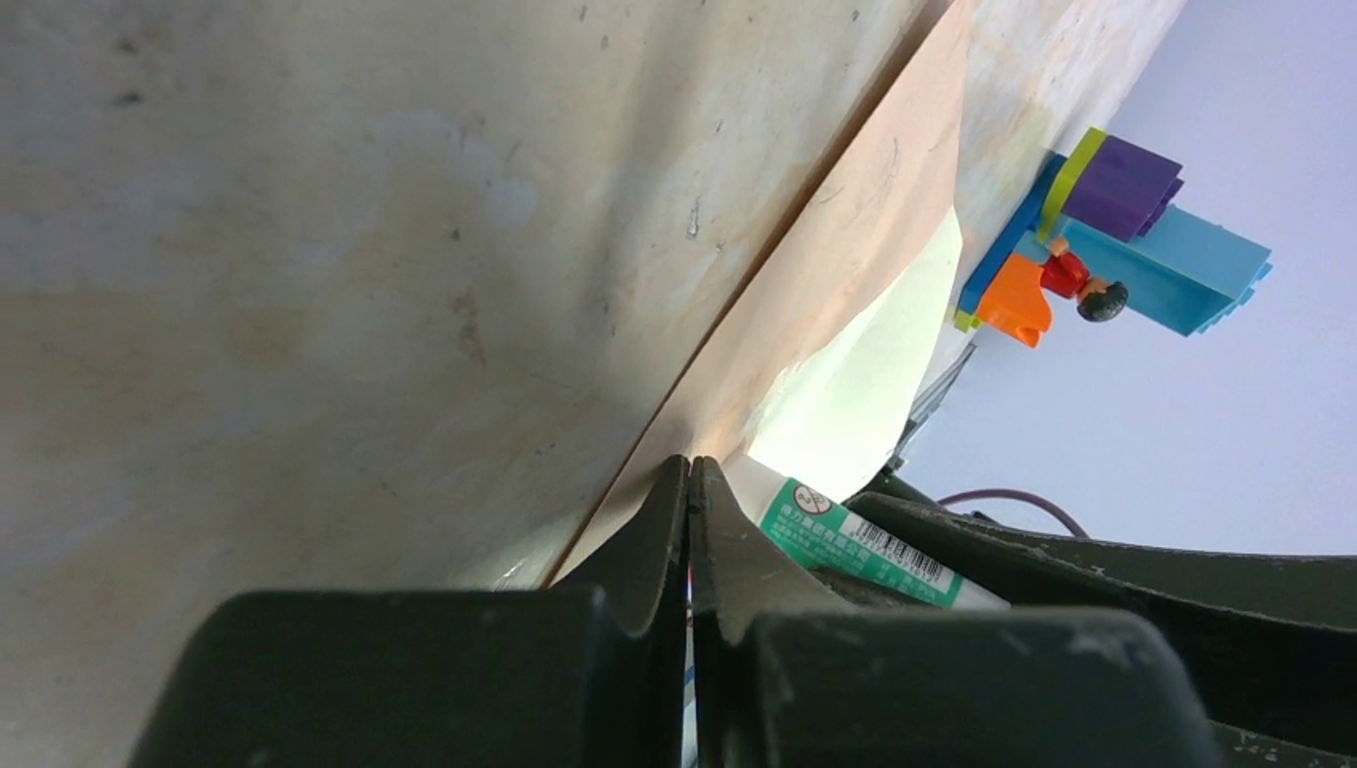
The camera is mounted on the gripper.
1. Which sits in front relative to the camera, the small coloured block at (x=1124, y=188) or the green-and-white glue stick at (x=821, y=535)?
the green-and-white glue stick
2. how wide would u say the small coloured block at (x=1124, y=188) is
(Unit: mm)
Best guess: 39 mm.
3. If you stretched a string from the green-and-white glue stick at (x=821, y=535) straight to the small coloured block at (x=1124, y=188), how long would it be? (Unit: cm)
That's roughly 29.1 cm.
